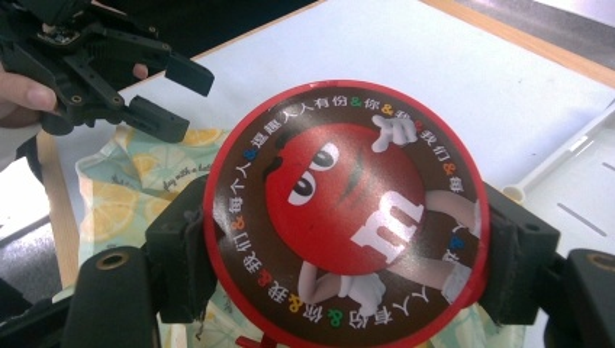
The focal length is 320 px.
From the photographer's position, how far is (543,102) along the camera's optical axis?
0.317m

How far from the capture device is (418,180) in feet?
0.258

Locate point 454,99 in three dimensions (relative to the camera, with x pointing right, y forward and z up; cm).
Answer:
(15.5, 33.1, 7.8)

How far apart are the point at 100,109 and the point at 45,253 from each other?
44.79 inches

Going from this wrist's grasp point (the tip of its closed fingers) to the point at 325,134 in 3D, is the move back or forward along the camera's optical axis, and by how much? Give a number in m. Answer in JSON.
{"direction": "back", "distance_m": 0.030}

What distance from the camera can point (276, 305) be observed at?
0.070 metres

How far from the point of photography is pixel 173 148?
0.227 m

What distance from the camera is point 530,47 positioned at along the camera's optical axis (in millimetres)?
396

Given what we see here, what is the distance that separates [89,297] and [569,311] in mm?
89

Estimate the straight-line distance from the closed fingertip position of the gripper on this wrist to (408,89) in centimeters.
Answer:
27.4

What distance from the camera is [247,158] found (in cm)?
8.0

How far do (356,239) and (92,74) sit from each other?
0.225m

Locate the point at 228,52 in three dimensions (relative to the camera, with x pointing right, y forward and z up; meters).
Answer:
(-0.105, 0.422, 0.162)

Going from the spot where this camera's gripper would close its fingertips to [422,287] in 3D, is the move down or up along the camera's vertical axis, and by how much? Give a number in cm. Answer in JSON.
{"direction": "down", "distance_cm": 1.9}

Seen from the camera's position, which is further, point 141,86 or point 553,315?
point 141,86

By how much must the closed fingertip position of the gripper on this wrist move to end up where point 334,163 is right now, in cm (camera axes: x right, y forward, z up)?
(-0.2, -3.3, 0.9)

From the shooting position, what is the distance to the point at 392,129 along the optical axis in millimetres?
83

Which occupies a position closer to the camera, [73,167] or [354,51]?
[73,167]

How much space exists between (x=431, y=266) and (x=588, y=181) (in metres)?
0.274

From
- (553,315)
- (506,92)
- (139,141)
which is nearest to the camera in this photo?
(553,315)

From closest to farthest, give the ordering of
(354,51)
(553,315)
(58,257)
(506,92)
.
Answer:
1. (553,315)
2. (58,257)
3. (506,92)
4. (354,51)

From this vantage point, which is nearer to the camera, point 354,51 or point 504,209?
point 504,209

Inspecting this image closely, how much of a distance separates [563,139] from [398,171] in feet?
0.984

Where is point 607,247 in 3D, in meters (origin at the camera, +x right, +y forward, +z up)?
(0.216, 0.226, -0.053)

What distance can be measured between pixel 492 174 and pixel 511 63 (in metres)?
0.164

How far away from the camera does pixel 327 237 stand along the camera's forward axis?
7.4cm

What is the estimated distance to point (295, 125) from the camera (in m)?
0.083
